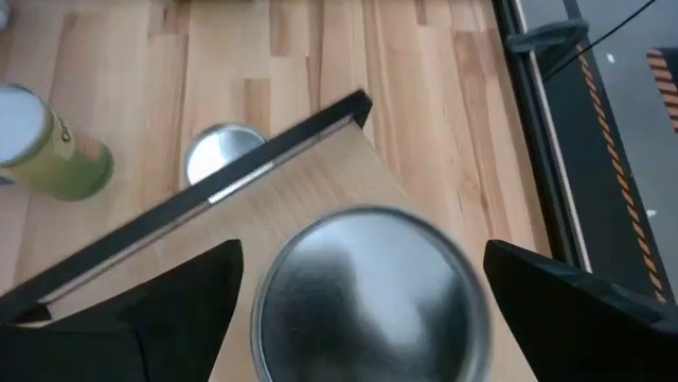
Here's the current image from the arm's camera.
<question>What's the straight-line gap from fingertip to the can near (53, 159)?</question>
<answer>290 millimeters.</answer>
